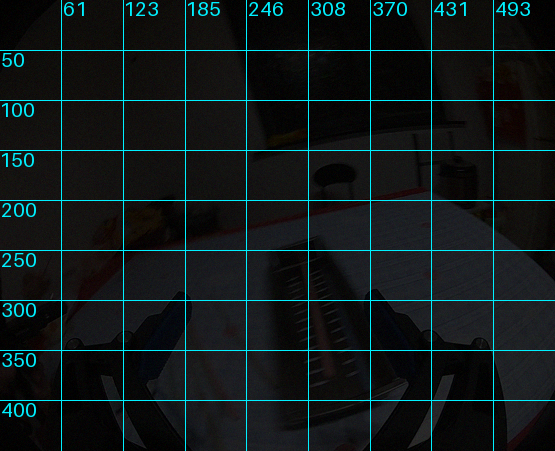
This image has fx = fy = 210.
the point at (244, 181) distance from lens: 132.6 centimeters.
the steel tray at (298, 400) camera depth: 15.4 centimeters.
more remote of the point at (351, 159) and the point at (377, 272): The point at (351, 159).
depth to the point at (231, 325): 27.7 centimeters.
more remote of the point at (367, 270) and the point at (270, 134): The point at (270, 134).
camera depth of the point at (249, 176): 131.1 centimeters.
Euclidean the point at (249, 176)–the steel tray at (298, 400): 127.6 centimeters.
